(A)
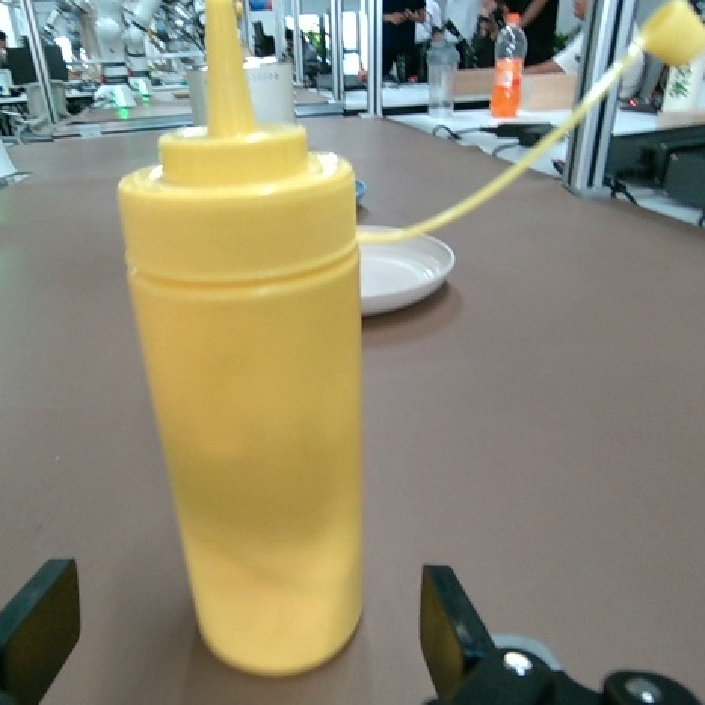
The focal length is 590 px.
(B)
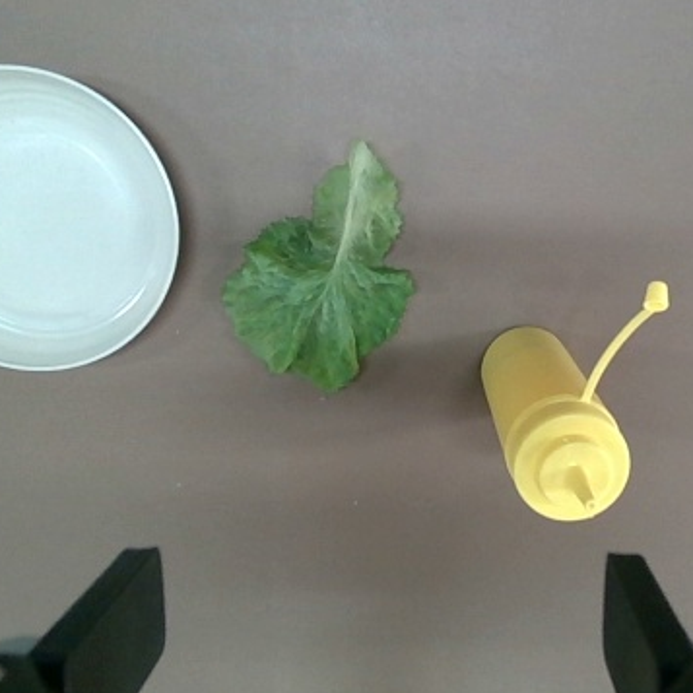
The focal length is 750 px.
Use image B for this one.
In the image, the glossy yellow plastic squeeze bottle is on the right.
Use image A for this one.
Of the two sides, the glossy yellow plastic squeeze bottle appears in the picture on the left.
